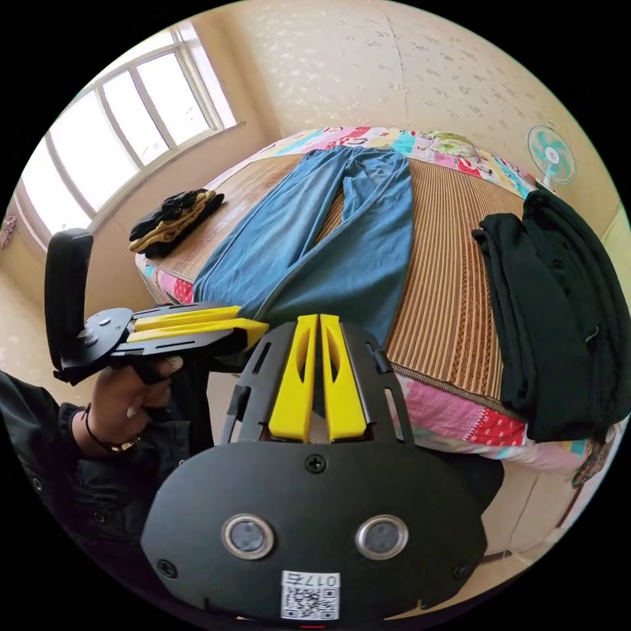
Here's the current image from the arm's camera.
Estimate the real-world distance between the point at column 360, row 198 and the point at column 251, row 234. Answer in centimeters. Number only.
26.1
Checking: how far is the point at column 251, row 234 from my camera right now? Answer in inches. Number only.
14.5
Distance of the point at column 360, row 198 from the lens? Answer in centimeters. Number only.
35.4
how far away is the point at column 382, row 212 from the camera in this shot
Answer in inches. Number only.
12.8
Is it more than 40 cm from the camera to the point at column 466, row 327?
Nope.
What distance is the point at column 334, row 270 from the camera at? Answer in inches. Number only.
10.7
